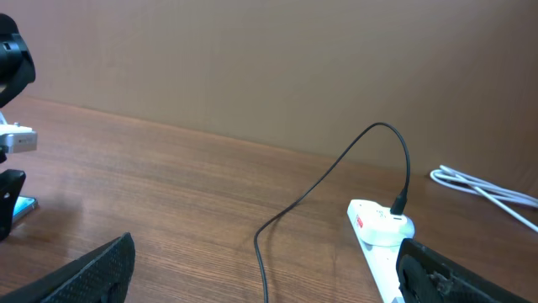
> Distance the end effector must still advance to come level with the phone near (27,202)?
Approximately 21.1 cm.
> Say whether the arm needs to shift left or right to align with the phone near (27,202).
Left.
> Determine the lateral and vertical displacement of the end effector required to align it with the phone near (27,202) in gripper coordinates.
Left 30.6 cm, down 13.1 cm.
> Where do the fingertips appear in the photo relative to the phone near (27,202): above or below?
Below.
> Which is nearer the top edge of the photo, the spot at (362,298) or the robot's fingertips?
The robot's fingertips.
